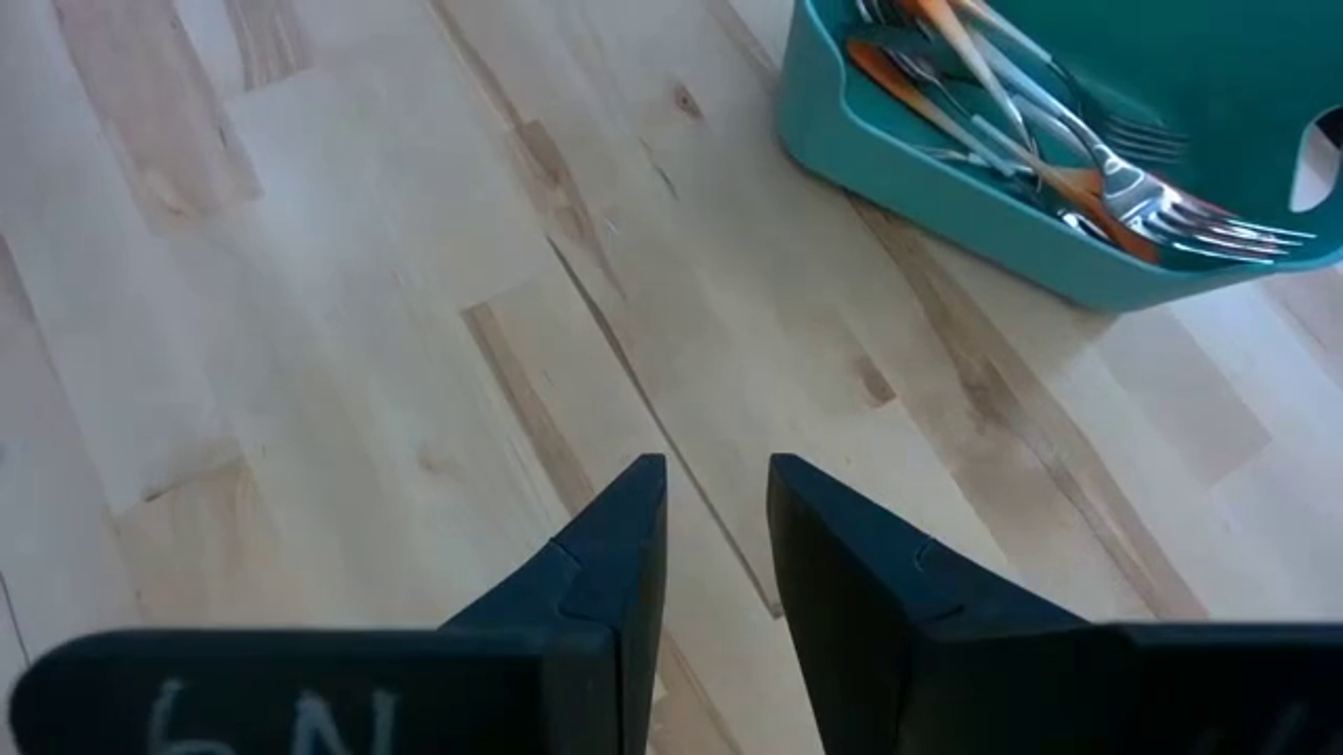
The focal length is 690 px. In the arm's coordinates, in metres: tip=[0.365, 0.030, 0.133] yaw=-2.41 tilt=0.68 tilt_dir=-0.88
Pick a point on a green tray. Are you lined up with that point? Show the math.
Green tray: at (1243, 114)
Where the gripper would land if it went straight down: (683, 554)
Error right in the picture ≈ 0.234 m
Error up in the picture ≈ 0.178 m
Picture right, in the arm's axes = (cos(yaw), sin(yaw)) = (cos(-2.41), sin(-2.41)) = (-0.744, -0.668)
Picture up, in the arm's axes = (-sin(yaw), cos(yaw)) = (0.668, -0.744)
Move = error right × picture right + error up × picture up = 0.234 × (-0.744, -0.668) + 0.178 × (0.668, -0.744) = (-0.055, -0.289) m
Target = tip + move = (0.365, 0.030) + (-0.055, -0.289) = (0.310, -0.259) m
Length of the move = √((-0.055)² + (-0.289)²) = 0.294 m
Lined up (within 0.02 m)? 0.294 ≥ 0.02, so no
